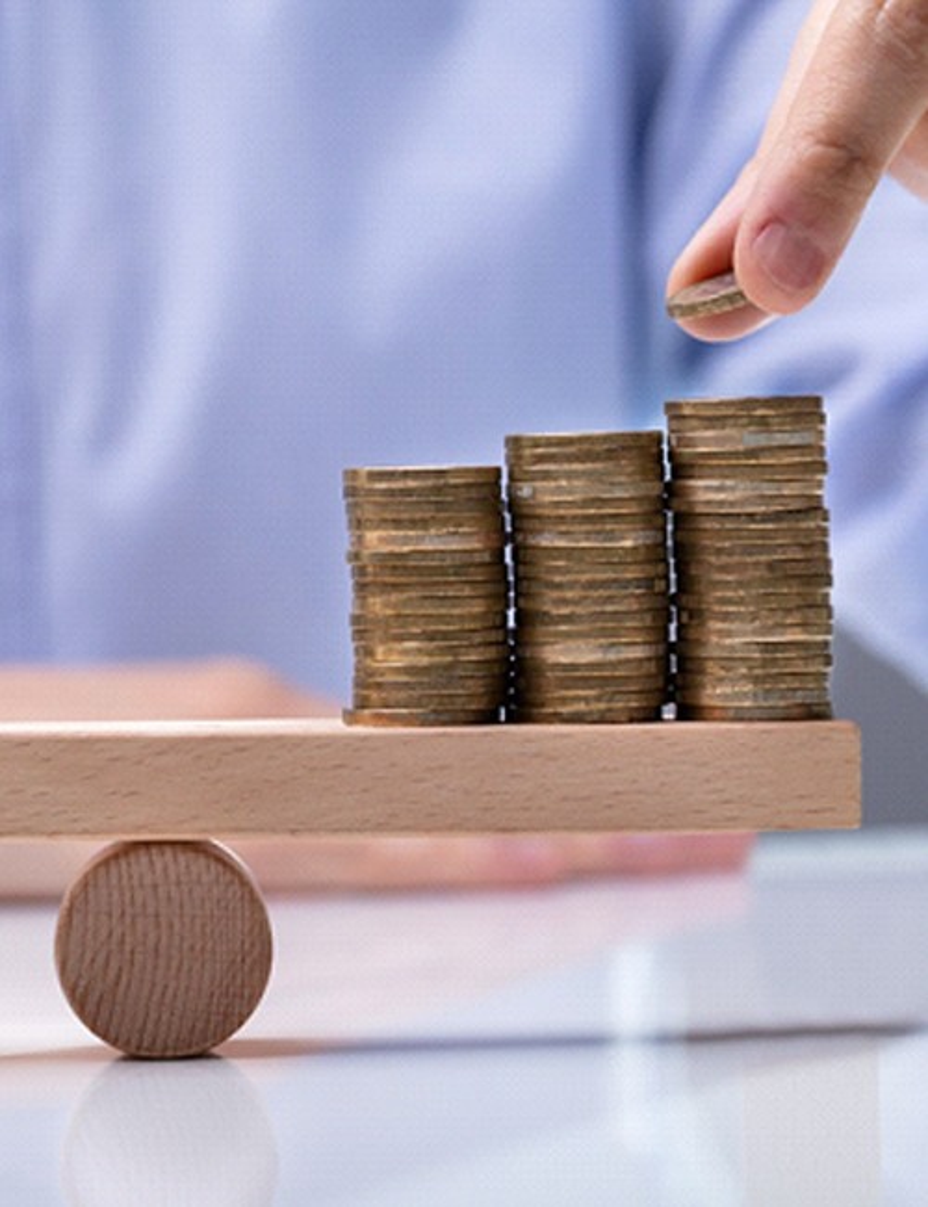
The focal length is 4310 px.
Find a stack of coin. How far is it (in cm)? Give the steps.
Position in the image: (752, 558)
Opposite edges: (745, 398), (756, 717)
Apparent size = √((756 - 745)² + (717 - 398)²) = 319 px
Physical size ≈ 5.1 cm
Distance = focal length · physical size / apparent size = 4310 · 5.1 / 319 = 68.9 cm
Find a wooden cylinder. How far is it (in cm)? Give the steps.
Position in the image: (164, 947)
Opposite edges: (140, 1055), (186, 842)
Apparent size = √((186 - 140)² + (1055 - 842)²) = 218 px
Physical size ≈ 3.4 cm
Distance = focal length · physical size / apparent size = 4310 · 3.4 / 218 = 67.2 cm
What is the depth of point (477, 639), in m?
0.686
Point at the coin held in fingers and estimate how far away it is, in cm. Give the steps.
Position in the image: (708, 298)
Opposite edges: (667, 309), (741, 288)
Apparent size = √((741 - 667)² + (309 - 288)²) = 77 px
Physical size ≈ 1.2 cm
Distance = focal length · physical size / apparent size = 4310 · 1.2 / 77 = 67.2 cm
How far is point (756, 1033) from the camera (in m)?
0.684
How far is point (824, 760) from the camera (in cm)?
67.6
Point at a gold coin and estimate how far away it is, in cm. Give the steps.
Position in the image: (431, 680)
Opposite edges: (353, 680), (507, 680)
Apparent size = 507 - 353 = 154 px
Physical size ≈ 2.4 cm
Distance = focal length · physical size / apparent size = 4310 · 2.4 / 154 = 67.2 cm
